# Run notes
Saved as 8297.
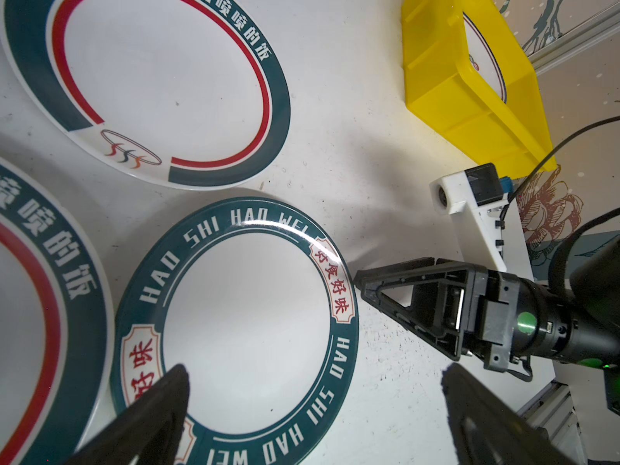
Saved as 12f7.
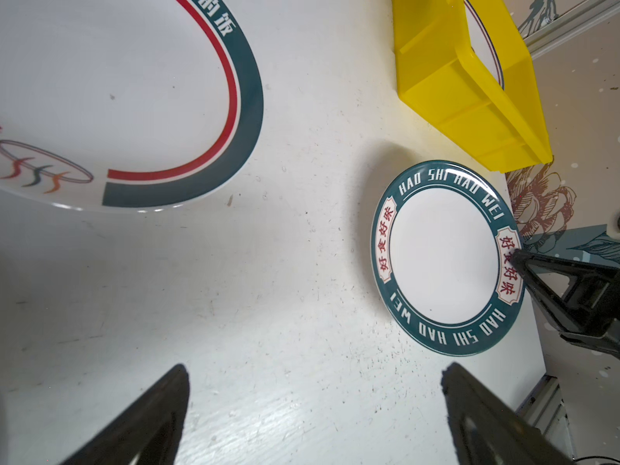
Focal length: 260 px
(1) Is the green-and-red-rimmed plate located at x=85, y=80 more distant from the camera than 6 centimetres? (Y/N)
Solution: Y.
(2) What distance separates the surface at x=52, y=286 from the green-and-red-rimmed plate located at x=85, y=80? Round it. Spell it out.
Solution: Eleven centimetres.
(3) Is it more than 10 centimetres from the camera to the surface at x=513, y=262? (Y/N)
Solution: Y.
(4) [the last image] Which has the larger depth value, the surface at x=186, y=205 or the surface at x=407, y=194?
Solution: The surface at x=407, y=194.
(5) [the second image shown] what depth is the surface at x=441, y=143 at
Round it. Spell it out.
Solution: Forty-three centimetres.
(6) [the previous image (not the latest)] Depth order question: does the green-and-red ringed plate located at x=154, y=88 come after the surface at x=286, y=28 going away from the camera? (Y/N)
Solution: N.
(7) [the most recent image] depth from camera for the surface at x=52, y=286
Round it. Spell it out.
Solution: Thirteen centimetres.
